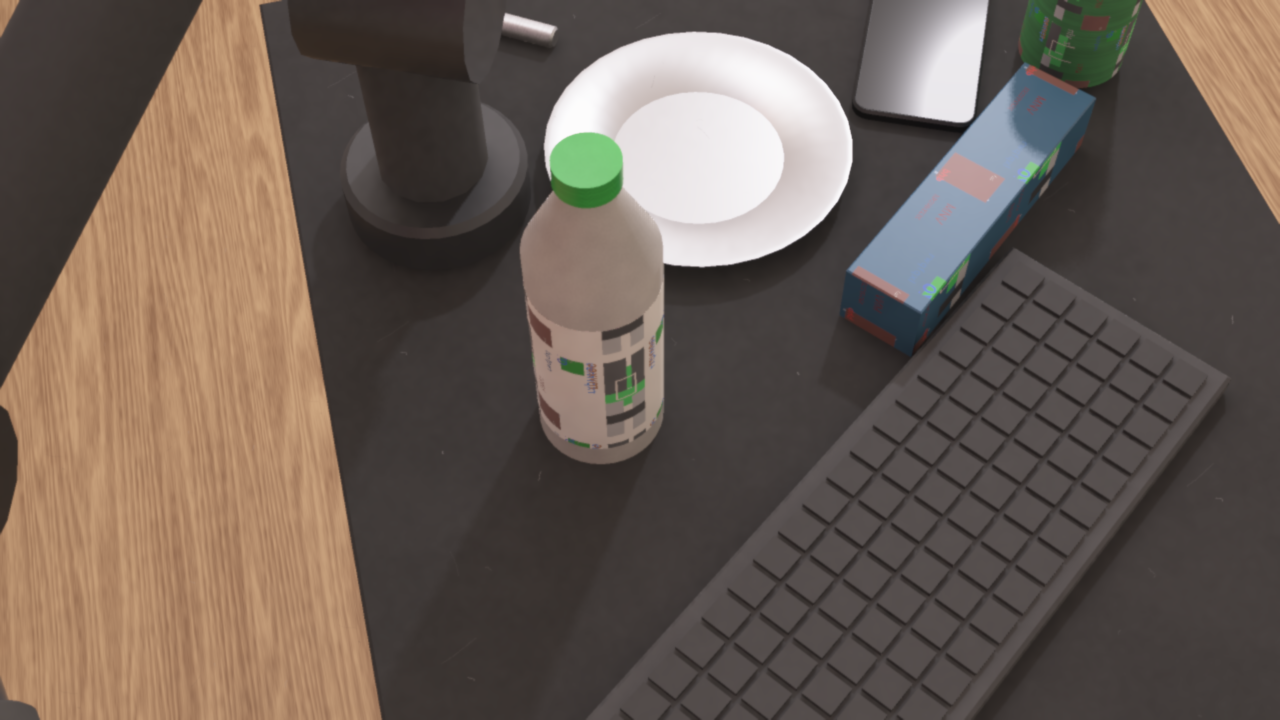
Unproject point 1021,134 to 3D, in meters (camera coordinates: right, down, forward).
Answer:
(0.204, -0.120, 0.861)

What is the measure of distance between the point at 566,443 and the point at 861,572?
0.157 metres

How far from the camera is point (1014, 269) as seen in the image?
0.840 metres

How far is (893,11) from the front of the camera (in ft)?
3.139

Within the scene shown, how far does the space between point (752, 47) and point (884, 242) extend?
175mm

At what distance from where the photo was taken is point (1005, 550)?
751mm

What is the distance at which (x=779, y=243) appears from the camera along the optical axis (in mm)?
854

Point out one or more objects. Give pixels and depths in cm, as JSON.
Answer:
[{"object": "bottle", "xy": [595, 306], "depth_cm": 68.6}, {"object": "keyboard", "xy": [937, 519], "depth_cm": 76.0}]

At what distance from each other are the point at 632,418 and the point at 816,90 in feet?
0.831

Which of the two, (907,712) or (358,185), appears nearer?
(907,712)

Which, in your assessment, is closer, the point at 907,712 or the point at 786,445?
the point at 907,712

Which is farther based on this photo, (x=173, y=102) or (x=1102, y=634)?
(x=173, y=102)

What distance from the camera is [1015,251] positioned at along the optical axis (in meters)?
0.850

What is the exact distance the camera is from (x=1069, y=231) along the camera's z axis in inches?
34.45

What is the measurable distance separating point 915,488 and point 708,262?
166mm

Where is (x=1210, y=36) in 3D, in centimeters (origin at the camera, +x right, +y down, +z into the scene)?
(68.9, -39.0, 194.7)

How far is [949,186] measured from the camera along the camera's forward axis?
842mm

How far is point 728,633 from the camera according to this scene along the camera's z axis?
730 mm
